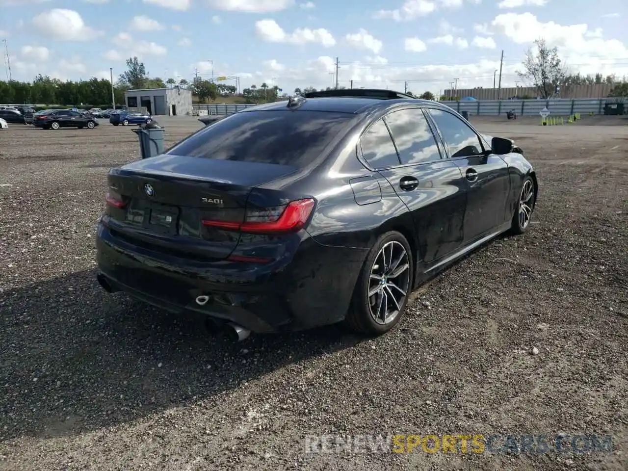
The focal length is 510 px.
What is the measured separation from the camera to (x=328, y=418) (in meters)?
2.71

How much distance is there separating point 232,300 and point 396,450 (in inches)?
46.2

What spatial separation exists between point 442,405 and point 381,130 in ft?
6.55

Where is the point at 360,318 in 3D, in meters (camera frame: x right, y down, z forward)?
(0.31, 0.56, 3.40)

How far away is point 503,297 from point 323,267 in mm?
2036

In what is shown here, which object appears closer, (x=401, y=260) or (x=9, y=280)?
(x=401, y=260)

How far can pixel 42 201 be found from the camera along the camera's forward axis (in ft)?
26.1

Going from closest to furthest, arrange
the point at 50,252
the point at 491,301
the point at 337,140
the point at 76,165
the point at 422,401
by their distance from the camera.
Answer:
1. the point at 422,401
2. the point at 337,140
3. the point at 491,301
4. the point at 50,252
5. the point at 76,165

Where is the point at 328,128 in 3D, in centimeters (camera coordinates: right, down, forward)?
(11, -75, 355)

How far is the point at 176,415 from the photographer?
274cm

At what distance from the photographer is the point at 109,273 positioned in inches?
136

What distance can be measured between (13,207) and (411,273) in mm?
6433

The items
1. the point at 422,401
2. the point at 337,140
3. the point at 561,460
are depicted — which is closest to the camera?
the point at 561,460

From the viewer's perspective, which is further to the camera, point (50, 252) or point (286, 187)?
point (50, 252)

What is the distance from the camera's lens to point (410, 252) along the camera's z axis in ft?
12.3

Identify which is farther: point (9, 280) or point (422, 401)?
point (9, 280)

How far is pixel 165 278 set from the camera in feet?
10.0

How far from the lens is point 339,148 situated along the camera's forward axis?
11.1ft

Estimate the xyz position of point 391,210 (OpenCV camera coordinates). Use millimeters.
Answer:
(535, -170, 3473)

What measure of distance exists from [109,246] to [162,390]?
42.0 inches

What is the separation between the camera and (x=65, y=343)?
3482 millimetres

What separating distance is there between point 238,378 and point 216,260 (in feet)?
2.51

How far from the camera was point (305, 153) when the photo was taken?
3334 mm
